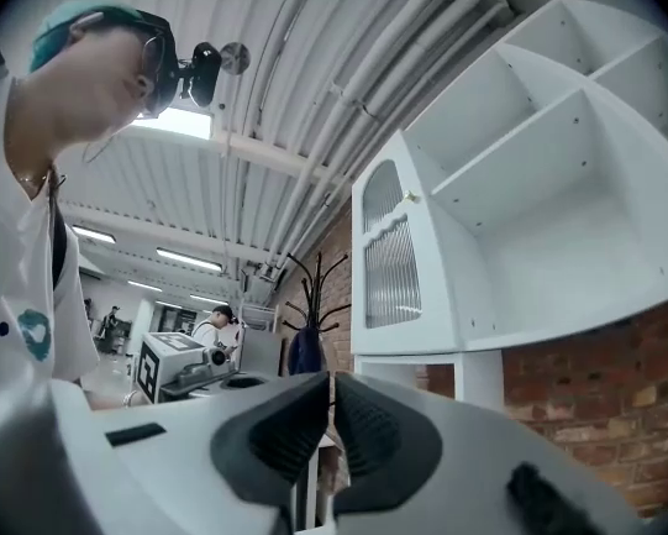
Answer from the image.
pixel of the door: 393,266
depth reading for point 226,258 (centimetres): 300.9
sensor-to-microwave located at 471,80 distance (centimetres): no microwave visible
